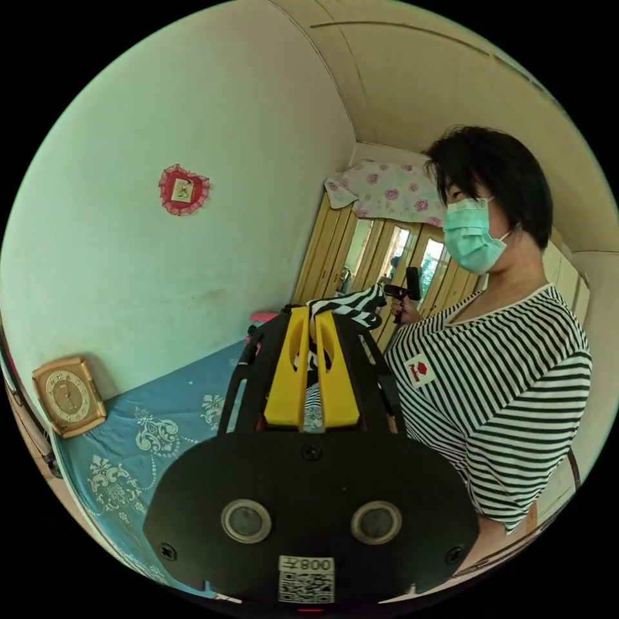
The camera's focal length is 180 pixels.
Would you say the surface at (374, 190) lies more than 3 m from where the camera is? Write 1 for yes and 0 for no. 0
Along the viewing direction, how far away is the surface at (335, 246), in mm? About 1750 mm.
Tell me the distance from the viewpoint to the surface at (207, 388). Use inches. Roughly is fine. The depth is 37 in.
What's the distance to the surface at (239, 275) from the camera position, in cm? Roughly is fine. Close to 123 cm.
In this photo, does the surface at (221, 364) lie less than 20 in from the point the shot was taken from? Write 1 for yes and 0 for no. 0
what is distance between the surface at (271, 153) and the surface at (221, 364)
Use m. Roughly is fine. I'd say 1.55 m.
